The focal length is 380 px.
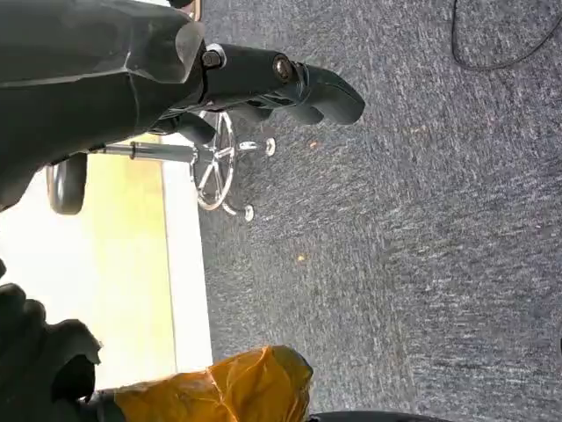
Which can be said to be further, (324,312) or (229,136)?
(229,136)

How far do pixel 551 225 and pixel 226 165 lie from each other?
693mm

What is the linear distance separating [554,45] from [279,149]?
47.6 centimetres

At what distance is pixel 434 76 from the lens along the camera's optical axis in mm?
527

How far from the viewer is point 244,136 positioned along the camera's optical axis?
0.907 m

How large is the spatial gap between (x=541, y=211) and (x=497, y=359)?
170 mm

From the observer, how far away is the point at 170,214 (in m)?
1.032

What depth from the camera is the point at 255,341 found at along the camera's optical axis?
31.77 inches

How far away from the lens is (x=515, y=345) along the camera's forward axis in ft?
1.411

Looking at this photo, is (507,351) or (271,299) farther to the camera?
(271,299)

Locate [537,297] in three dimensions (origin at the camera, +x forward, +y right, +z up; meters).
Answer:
(0.417, 0.268, -0.091)

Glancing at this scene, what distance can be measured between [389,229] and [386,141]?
13.1 centimetres

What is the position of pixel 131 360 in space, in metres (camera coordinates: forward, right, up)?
(0.899, -0.366, -0.365)

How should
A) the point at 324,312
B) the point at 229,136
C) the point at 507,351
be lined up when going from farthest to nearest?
the point at 229,136 > the point at 324,312 > the point at 507,351

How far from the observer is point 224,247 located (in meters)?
0.944

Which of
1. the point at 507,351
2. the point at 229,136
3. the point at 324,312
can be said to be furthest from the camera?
the point at 229,136

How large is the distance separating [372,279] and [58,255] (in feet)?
2.305

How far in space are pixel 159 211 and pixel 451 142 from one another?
2.508ft

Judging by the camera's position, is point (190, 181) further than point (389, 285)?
Yes

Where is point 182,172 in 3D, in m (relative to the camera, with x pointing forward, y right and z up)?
(1.080, -0.285, 0.110)

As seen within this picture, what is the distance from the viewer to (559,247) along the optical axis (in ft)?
1.326

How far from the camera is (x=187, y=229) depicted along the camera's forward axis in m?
1.053

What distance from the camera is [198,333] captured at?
3.276 feet
